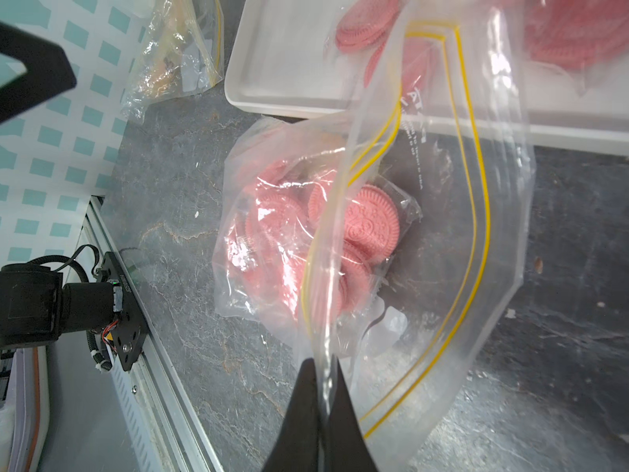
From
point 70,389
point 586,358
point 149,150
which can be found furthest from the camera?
point 70,389

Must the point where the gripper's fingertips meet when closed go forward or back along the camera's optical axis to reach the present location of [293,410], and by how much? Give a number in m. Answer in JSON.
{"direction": "back", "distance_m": 0.025}

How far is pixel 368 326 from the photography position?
6.60 inches

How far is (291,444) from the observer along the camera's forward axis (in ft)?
0.20

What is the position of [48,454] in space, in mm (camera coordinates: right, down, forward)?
(-522, 400, 535)

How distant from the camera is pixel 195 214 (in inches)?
12.45

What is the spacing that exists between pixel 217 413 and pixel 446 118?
291 mm

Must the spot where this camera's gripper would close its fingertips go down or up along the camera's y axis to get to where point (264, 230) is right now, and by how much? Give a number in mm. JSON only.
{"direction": "up", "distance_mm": 52}

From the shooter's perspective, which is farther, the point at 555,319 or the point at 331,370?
the point at 555,319

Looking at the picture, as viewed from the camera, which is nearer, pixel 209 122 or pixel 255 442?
pixel 255 442

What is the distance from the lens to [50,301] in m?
0.32

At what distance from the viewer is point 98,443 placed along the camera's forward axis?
0.40m

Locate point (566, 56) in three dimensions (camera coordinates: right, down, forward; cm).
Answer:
(11.1, -7.3, 11.3)

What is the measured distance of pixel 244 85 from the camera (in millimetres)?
265

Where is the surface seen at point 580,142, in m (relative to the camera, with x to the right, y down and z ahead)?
(0.108, -0.035, 0.106)

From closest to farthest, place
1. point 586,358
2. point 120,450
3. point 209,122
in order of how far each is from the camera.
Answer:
point 586,358, point 209,122, point 120,450

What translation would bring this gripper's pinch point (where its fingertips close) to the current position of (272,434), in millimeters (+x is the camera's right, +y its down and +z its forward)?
(-34, 95, 112)

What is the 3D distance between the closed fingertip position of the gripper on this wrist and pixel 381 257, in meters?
0.07

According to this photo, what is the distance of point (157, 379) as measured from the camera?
32.7 cm

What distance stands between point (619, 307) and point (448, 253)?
6.6 cm

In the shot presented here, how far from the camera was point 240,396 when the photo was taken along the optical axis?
0.23 m

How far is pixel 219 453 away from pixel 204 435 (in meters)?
0.03

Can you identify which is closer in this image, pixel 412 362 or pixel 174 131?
pixel 412 362

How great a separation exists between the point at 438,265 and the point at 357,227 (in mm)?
50

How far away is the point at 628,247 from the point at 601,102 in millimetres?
59

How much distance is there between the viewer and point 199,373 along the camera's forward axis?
0.904 feet

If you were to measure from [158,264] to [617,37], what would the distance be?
0.43 metres
